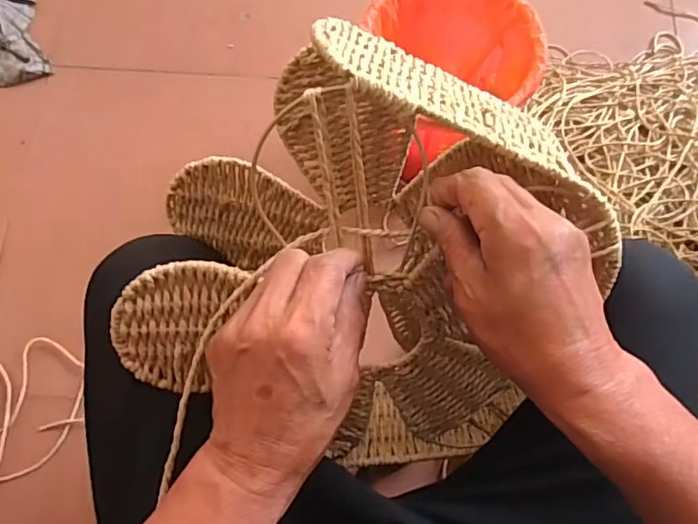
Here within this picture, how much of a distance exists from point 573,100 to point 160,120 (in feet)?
2.412

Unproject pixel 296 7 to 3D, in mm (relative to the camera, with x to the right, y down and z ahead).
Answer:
(-102, -500, 1065)

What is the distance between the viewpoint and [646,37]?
3.303ft

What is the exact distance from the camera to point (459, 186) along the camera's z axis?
317mm

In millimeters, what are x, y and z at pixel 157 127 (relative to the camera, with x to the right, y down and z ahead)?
(-343, -242, 990)

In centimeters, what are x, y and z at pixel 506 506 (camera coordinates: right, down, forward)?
(13.5, 20.9, 46.3)

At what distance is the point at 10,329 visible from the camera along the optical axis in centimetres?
90.3

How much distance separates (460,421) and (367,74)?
29.9 centimetres

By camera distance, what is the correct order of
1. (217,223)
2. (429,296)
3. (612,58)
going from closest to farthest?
(429,296) → (217,223) → (612,58)

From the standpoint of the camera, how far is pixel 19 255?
93.4 cm

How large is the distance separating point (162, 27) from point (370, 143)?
2.564 feet

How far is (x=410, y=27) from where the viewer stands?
2.651ft

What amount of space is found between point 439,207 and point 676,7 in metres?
0.989

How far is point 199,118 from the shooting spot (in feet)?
3.290

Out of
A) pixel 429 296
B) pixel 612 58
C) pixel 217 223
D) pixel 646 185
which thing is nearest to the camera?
pixel 429 296

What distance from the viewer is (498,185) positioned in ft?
1.003

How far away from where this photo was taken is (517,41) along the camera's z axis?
0.758m

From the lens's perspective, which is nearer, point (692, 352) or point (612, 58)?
point (692, 352)

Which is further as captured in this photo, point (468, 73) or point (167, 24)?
point (167, 24)

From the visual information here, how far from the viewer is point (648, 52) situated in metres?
0.994

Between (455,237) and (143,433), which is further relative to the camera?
(143,433)

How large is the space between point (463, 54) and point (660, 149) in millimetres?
354

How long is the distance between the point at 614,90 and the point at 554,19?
0.702 ft
